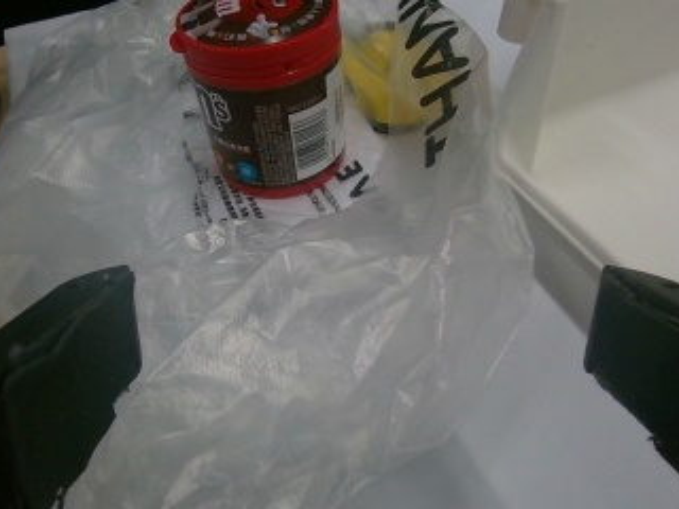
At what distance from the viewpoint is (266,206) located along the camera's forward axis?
0.212 metres

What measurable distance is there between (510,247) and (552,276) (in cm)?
5.2

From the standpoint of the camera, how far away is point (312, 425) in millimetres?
119

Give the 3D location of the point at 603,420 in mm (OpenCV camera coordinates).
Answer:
(82, 52, 147)

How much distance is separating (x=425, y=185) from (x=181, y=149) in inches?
4.88

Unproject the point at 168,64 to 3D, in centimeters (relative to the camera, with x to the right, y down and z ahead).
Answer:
(-8.9, -9.8, 23.5)

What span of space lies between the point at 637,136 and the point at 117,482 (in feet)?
0.843

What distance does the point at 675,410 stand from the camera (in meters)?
0.071

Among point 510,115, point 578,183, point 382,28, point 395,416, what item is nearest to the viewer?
point 395,416

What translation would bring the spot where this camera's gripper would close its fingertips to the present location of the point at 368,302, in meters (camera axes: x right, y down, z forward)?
(0.004, 0.008, 0.031)

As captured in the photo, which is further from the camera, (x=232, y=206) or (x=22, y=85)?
(x=22, y=85)

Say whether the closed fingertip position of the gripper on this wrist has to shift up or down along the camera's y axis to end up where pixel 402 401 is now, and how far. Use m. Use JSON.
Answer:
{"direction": "down", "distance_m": 0.029}

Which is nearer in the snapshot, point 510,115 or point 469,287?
point 469,287

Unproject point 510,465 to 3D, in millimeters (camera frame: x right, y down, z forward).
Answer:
(51, 63, 139)

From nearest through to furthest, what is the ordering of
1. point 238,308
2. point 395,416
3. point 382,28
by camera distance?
point 395,416
point 238,308
point 382,28

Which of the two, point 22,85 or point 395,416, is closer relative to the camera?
point 395,416

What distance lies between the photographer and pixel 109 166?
170 mm

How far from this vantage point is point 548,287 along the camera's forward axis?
0.581ft

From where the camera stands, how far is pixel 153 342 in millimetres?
135

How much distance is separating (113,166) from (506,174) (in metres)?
0.152

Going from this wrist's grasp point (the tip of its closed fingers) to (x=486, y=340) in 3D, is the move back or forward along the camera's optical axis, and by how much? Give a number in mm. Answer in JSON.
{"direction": "forward", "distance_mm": 20}

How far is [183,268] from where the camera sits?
0.495 ft

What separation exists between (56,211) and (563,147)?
219 millimetres

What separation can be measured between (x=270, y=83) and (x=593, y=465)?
0.163 metres

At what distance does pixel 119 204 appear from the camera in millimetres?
161

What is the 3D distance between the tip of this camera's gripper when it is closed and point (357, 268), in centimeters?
3.9

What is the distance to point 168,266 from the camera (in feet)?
0.490
